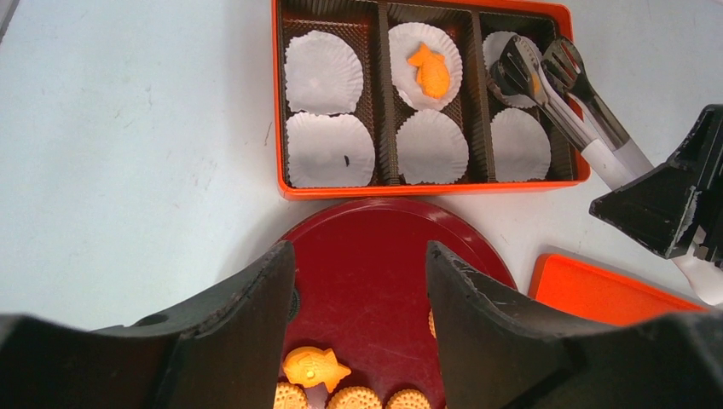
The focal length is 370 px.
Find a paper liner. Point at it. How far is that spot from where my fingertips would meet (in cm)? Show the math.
Where the fingertips would meet: pixel (359, 249), depth ≈ 14.9 cm
Paper liner: pixel (322, 67), depth ≈ 38.0 cm
Ahead = object depth − fingertip depth = 38.0 − 14.9 = 23.1 cm
Right of the fingertips ≈ -4.1 cm
Down from the fingertips ≈ -16.1 cm
Total distance = √(ahead² + right² + down²) = √(23.1² + (-4.1)² + (-16.1)²) = 28.5 cm
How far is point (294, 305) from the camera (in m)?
0.346
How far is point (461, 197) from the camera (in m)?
0.411
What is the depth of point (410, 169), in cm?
39.0
